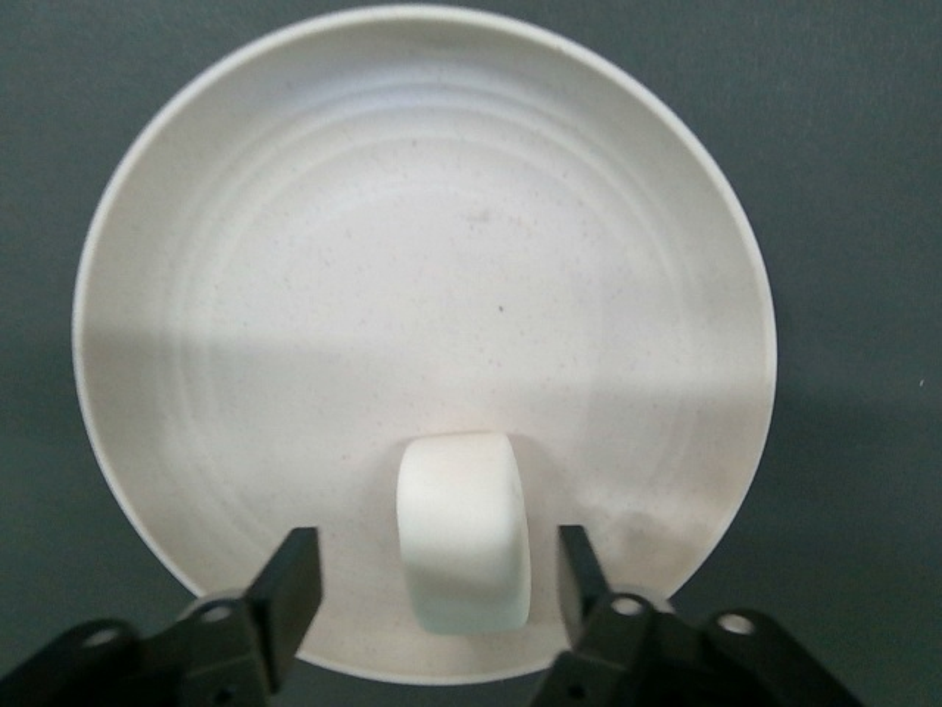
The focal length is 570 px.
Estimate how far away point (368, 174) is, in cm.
17.2
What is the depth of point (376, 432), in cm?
19.4
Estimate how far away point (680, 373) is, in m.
0.18
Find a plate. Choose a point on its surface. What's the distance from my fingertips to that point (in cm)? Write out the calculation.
Where the fingertips would meet: pixel (439, 575), depth: about 16.4 cm
Plate: pixel (404, 224), depth: about 17.6 cm
Forward = object depth - fingertip depth = 17.6 - 16.4 = 1.2 cm
Right of the fingertips: about -1.2 cm
Down from the fingertips: about -10.4 cm
Total distance = sqrt(forward^2 + right^2 + down^2) = sqrt(1.2^2 + (-1.2)^2 + (-10.4)^2) = 10.5 cm
